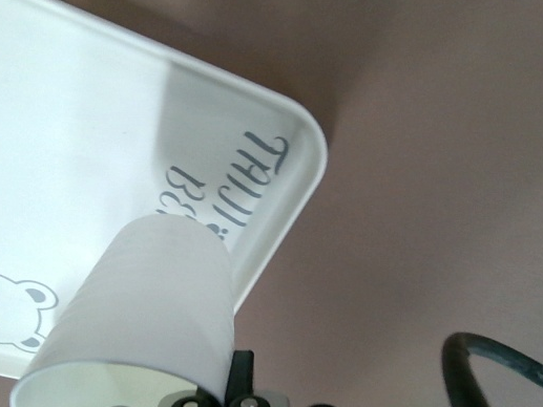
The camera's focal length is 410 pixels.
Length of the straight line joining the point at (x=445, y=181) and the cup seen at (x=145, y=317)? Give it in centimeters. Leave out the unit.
17.5
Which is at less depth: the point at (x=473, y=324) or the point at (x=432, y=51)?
point at (x=432, y=51)
